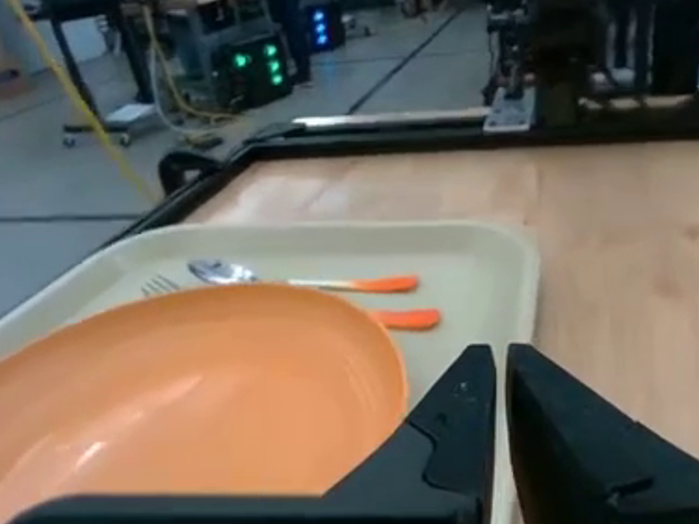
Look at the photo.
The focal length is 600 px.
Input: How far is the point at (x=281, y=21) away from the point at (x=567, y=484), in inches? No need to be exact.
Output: 195 in
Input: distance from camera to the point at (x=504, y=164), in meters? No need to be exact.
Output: 0.62 m
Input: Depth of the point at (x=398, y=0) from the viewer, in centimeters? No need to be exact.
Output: 534 cm
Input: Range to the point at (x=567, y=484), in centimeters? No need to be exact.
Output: 7 cm
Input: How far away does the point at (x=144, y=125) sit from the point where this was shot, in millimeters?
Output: 4532 mm
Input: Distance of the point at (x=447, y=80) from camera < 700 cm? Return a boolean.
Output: True
